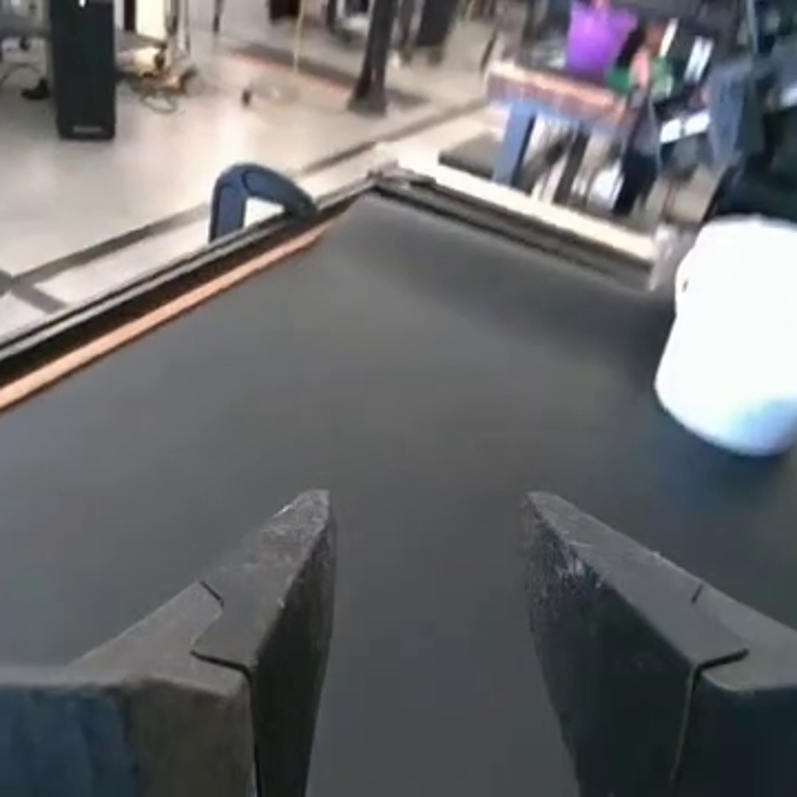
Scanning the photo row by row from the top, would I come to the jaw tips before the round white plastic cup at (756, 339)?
no
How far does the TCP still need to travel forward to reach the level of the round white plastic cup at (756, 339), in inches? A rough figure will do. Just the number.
14
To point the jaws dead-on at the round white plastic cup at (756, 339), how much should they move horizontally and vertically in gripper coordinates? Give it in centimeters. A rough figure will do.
24 right / 6 down
